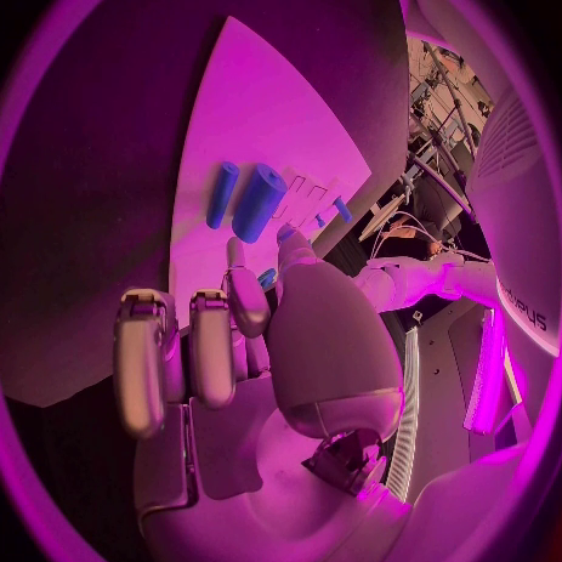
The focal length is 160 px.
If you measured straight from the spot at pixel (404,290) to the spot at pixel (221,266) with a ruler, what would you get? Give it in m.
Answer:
0.398 metres
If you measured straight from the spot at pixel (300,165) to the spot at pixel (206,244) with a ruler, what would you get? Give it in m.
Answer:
0.129 metres
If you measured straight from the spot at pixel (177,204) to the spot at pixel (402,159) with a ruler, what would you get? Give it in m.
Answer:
0.617 metres
